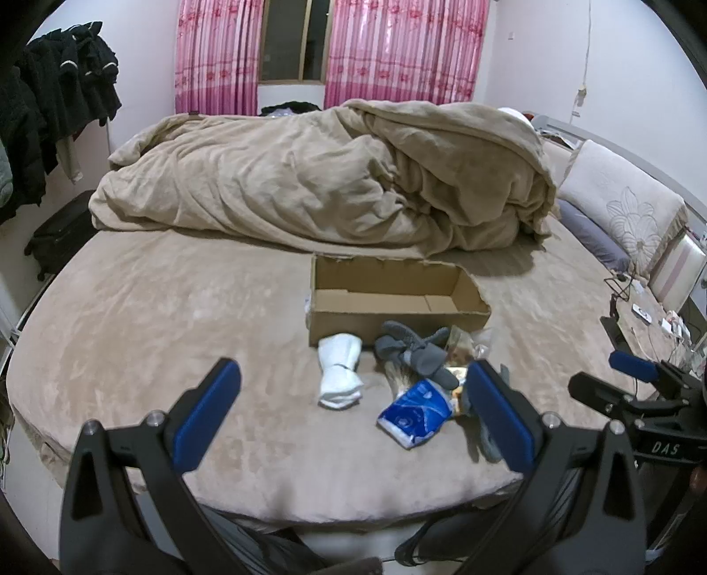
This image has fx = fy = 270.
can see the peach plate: No.
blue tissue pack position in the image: (416,414)
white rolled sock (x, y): (338,372)
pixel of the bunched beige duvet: (327,182)
